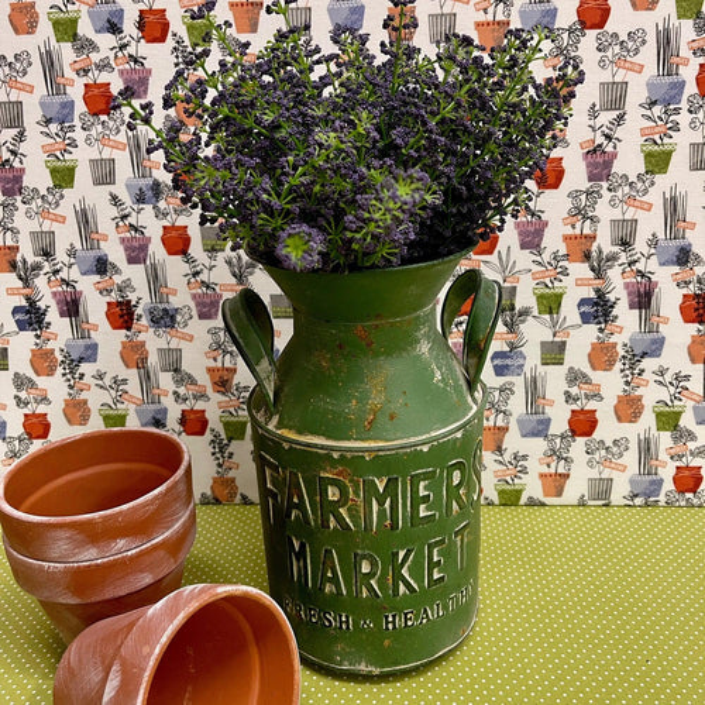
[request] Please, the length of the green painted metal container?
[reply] Approx. 219 mm.
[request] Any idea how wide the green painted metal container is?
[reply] Approx. 122 mm.
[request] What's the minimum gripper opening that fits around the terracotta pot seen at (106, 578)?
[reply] Approx. 86 mm.
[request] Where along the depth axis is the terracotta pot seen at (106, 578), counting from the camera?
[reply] Approx. 674 mm.
